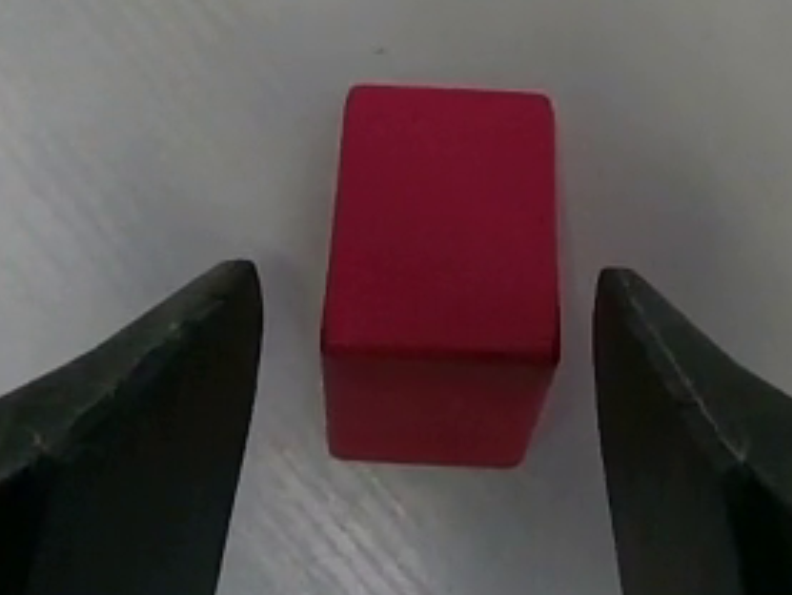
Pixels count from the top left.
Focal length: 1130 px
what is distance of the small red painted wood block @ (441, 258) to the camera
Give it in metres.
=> 0.141 metres
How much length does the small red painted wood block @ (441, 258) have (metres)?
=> 0.054 metres
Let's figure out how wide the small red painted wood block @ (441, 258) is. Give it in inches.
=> 1.1 inches
